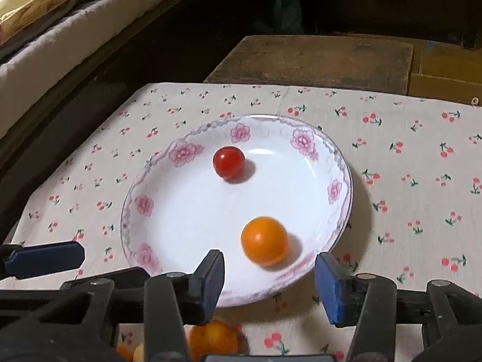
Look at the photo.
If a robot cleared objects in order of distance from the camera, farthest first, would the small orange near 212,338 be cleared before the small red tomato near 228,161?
no
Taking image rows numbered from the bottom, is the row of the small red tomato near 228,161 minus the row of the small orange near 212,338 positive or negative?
positive
